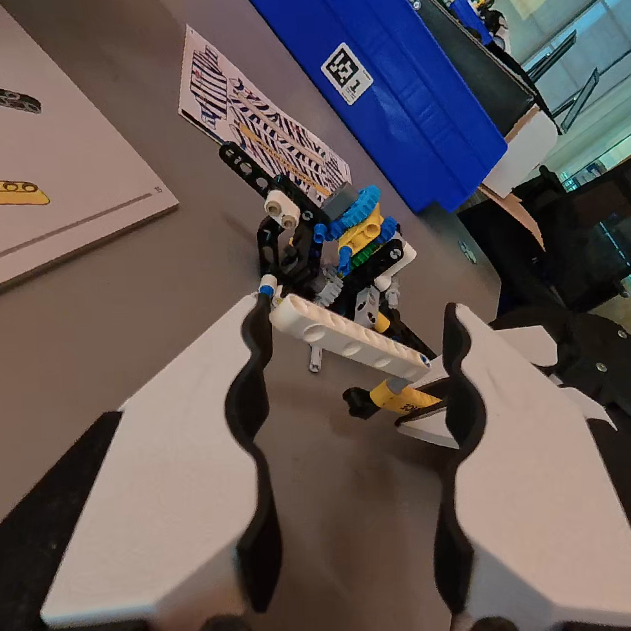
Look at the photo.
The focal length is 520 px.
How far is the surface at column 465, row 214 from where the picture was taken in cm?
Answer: about 210.7 centimeters
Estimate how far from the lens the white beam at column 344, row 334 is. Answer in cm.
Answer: about 14.6 centimeters
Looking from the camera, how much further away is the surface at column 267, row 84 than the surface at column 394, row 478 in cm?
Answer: about 16.6 centimeters
